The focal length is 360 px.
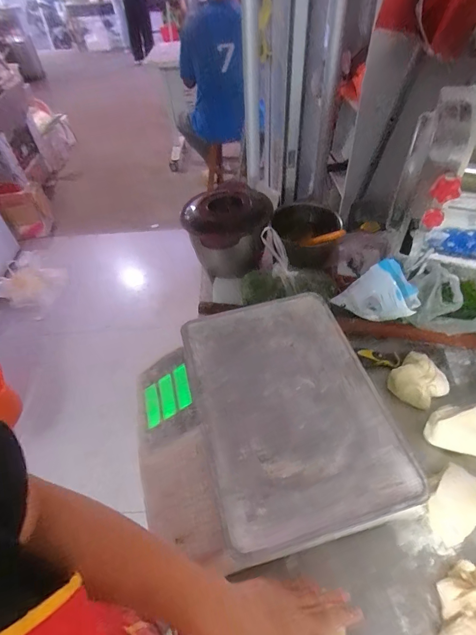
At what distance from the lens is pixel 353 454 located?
448mm

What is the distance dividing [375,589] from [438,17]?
838mm

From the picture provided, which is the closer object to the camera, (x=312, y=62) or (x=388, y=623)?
(x=388, y=623)

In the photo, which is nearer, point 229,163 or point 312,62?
point 312,62

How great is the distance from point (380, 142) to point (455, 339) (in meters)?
0.689

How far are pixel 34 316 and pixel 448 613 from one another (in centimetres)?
167.1

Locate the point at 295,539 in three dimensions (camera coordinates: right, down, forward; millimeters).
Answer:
(62, 240, 386)

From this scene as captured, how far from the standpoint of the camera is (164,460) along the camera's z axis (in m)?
0.504

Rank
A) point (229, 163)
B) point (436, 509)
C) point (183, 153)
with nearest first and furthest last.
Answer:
point (436, 509) < point (229, 163) < point (183, 153)

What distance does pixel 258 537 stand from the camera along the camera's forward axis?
0.389 meters

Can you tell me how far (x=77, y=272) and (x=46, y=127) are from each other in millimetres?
994

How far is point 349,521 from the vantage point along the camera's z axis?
1.293 feet

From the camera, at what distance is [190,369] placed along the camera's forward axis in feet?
1.731

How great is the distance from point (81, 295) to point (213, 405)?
1.450 meters

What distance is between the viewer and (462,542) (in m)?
0.462

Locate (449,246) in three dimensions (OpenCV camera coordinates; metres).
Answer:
(0.394, -0.132, 0.661)

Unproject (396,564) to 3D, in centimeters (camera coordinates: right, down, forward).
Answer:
(20.5, 31.9, 45.9)

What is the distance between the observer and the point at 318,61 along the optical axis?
33.15 inches

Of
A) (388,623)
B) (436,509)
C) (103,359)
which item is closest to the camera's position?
(388,623)

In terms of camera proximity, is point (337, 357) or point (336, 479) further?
point (337, 357)

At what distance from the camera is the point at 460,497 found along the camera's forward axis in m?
0.472

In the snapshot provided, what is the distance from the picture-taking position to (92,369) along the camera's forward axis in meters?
1.532

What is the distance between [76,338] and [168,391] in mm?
1188
